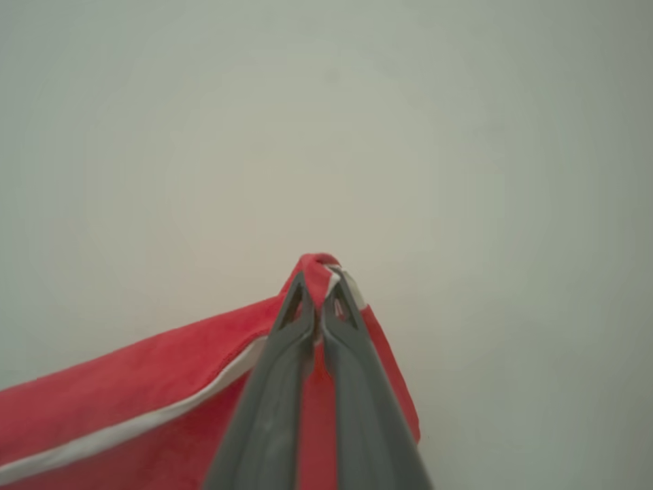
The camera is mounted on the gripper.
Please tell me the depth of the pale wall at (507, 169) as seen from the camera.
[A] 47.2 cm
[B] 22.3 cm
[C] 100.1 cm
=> [B]
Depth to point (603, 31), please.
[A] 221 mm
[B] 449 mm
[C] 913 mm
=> [A]
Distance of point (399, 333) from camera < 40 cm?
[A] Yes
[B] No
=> [A]
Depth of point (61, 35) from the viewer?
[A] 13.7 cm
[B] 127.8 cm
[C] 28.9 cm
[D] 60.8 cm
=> [C]
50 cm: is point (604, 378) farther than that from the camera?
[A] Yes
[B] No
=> [B]
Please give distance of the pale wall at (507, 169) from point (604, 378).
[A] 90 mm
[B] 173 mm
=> [B]
